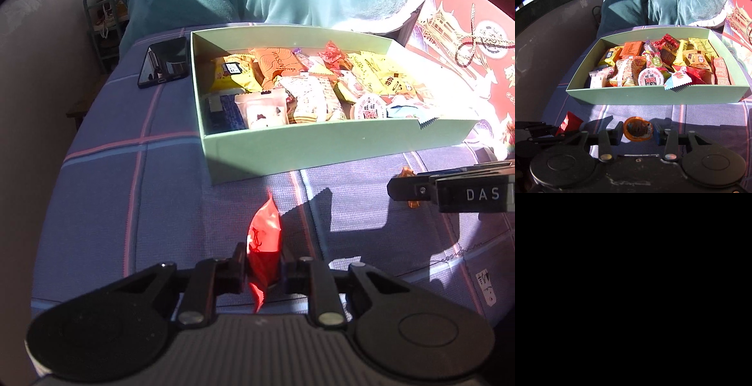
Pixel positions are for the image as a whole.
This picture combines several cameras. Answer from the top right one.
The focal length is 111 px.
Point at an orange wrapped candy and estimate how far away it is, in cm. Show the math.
Location: (637, 129)
Endpoints: (638, 116), (638, 141)
Apparent size = 141 - 116 = 25 px
Actual size: about 3.2 cm
Depth = focal length * actual size / apparent size = 111 * 3.2 / 25 = 14.2 cm
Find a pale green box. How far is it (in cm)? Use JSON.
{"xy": [618, 96], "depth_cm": 20.1}
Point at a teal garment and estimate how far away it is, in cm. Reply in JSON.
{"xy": [663, 11], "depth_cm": 43.2}
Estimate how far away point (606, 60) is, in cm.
29.8
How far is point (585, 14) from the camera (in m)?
0.898
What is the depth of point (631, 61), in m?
0.230
